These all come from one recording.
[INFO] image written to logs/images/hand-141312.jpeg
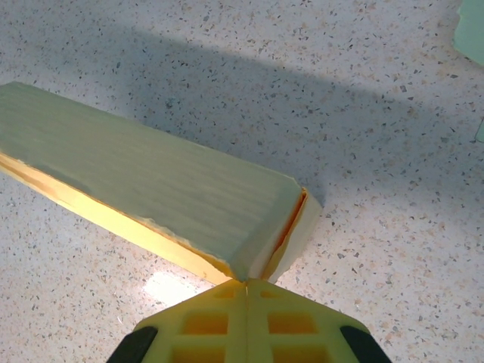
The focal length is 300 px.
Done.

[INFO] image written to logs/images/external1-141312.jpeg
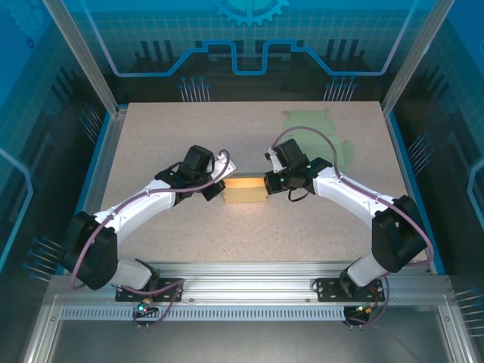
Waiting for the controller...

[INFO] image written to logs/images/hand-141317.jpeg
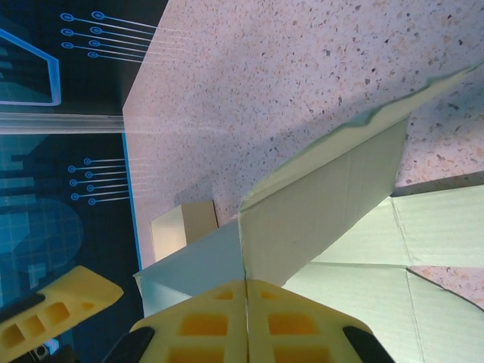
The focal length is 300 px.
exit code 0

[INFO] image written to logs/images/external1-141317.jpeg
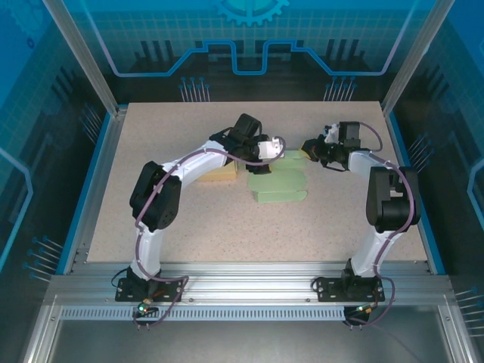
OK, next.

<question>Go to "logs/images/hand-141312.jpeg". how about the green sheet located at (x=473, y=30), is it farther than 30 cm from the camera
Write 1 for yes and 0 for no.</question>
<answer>0</answer>
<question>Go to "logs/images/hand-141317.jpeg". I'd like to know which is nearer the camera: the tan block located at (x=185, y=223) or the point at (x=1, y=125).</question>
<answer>the tan block located at (x=185, y=223)</answer>
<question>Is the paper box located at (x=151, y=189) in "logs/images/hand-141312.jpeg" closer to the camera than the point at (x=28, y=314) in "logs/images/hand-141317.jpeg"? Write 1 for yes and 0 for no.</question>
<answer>1</answer>
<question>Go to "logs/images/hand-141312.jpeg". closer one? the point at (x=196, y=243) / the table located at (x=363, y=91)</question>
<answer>the point at (x=196, y=243)</answer>
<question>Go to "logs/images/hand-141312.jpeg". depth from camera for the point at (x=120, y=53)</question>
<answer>25.2 cm</answer>
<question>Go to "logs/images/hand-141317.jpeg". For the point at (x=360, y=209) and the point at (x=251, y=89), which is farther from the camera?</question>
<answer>the point at (x=251, y=89)</answer>
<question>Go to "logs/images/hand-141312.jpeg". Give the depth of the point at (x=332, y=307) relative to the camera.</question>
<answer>19.1 cm</answer>
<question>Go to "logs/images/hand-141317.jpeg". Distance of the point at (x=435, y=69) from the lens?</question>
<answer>13.2 cm</answer>
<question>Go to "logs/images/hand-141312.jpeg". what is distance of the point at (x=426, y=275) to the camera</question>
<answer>17.6 cm</answer>
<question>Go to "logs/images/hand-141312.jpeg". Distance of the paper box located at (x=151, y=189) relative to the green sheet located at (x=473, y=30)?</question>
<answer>19.2 cm</answer>
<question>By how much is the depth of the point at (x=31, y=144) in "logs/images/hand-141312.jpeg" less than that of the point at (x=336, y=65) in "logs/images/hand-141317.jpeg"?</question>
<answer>5.4 cm</answer>
